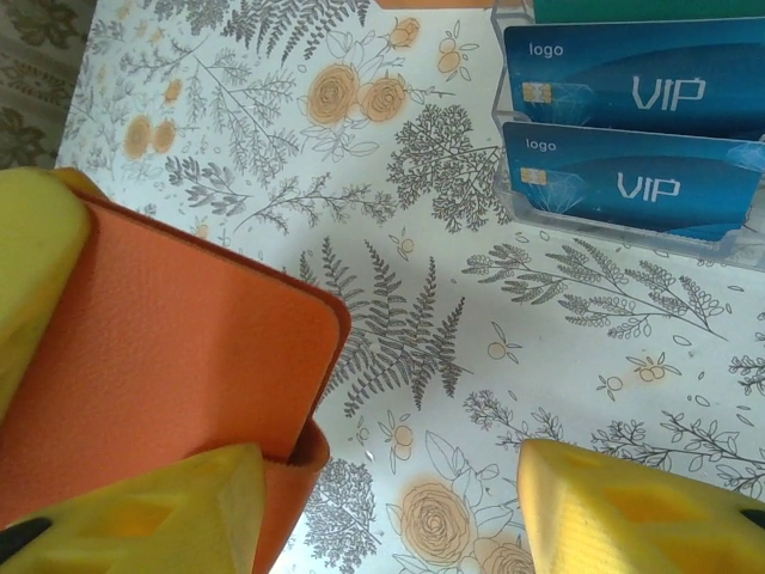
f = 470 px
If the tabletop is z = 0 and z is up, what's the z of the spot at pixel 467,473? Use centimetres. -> Its height is 0.0 cm.
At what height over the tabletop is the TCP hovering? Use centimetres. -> I'd estimate 13.5 cm.
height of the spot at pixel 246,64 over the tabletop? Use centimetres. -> Its height is 0.0 cm.
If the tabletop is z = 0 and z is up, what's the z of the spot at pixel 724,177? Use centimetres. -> It's 3.7 cm up.
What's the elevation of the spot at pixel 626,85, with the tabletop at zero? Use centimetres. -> Its height is 5.4 cm.
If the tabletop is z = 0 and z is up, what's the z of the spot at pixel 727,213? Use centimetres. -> Its height is 2.3 cm.
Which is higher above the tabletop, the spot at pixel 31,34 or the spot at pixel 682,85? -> It's the spot at pixel 682,85.
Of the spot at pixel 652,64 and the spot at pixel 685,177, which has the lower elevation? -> It's the spot at pixel 685,177.
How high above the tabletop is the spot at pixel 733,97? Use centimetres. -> Its height is 5.2 cm.
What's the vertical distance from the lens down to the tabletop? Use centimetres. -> It's 21.9 cm up.
